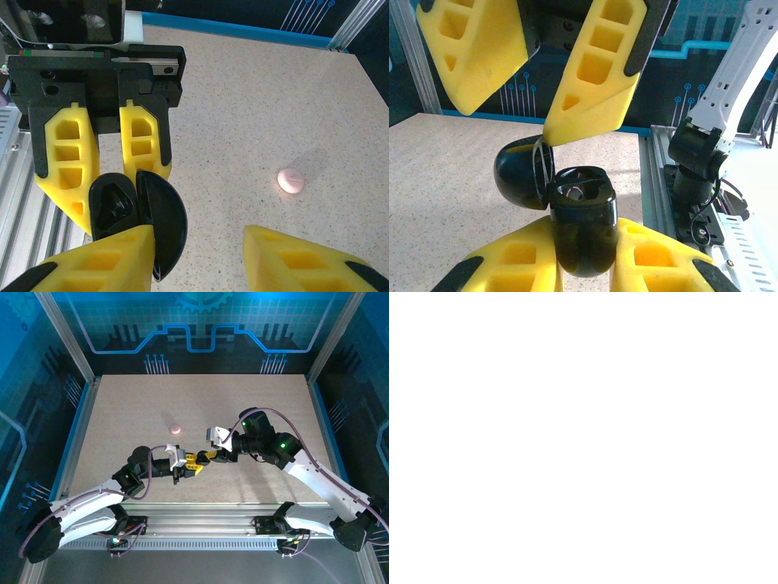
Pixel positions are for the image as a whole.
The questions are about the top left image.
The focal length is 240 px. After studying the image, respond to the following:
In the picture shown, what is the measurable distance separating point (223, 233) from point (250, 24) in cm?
62.1

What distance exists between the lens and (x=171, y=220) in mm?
97

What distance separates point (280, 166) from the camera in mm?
451

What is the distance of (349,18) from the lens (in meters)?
0.71

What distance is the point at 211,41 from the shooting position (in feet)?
2.02

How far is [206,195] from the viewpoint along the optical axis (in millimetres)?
393

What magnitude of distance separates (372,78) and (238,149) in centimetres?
51.8

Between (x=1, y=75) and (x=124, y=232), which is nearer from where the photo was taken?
(x=124, y=232)

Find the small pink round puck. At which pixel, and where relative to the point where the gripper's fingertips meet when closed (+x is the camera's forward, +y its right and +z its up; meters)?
(291,180), offset (0.322, 0.167, -0.022)

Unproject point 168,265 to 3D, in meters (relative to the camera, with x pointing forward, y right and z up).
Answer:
(0.095, -0.011, -0.047)

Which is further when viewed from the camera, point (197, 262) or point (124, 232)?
point (197, 262)

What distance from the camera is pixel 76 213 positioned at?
0.380 feet

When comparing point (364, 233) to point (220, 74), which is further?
point (220, 74)

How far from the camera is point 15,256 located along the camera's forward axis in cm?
29.9

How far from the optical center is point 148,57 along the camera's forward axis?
144 mm

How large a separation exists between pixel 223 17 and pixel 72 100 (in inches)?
26.85

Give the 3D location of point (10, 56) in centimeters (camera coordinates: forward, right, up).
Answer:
(11.9, -9.3, 4.6)

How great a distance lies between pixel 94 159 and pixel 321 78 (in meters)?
0.67
